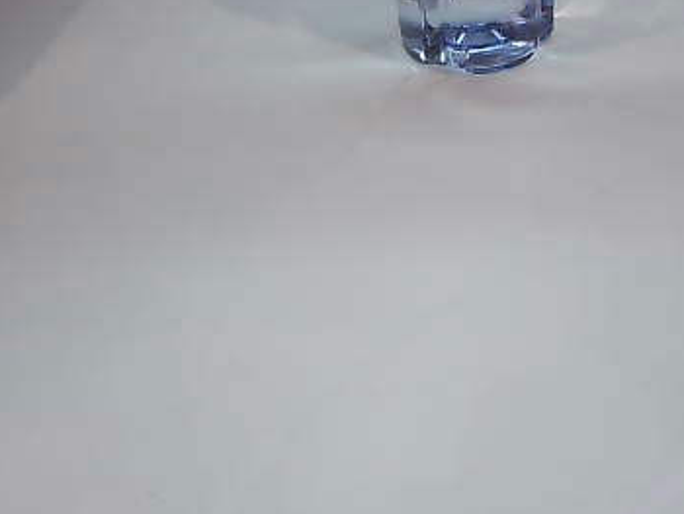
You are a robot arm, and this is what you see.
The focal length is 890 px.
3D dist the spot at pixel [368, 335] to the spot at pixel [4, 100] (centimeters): 20.5
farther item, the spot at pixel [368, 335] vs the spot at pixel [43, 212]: spot at pixel [43, 212]
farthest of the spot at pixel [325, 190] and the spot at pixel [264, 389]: spot at pixel [325, 190]
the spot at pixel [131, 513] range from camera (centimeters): 22.0
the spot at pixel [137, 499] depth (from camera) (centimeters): 22.2
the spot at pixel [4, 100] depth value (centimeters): 37.3
